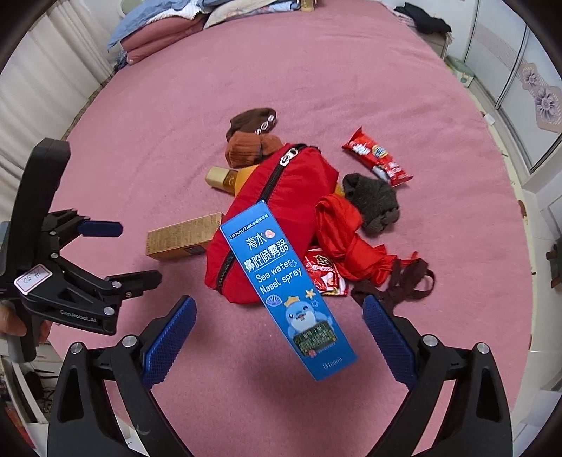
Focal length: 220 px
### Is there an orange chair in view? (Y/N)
N

### Can you see a red snack packet? (Y/N)
Y

### Give the pixel coordinates of a blue nasal spray box.
287,289

